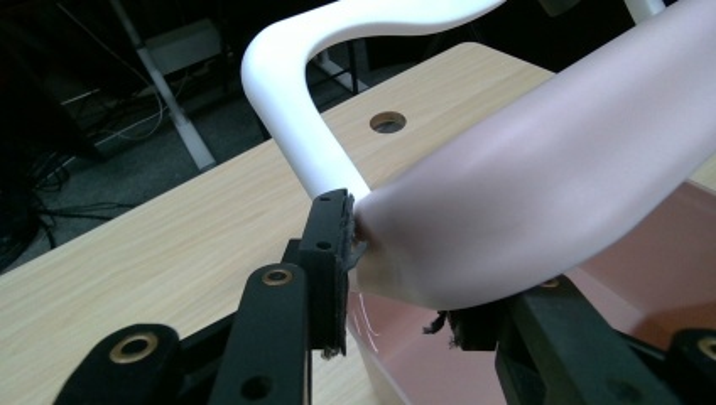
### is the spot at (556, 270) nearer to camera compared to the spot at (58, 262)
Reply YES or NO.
YES

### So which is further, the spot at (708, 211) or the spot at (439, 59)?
spot at (439, 59)

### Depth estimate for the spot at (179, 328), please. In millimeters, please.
333

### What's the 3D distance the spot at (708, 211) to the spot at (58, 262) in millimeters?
578

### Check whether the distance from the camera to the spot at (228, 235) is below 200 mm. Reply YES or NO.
NO

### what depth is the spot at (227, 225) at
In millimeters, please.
409

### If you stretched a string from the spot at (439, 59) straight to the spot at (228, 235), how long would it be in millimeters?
429

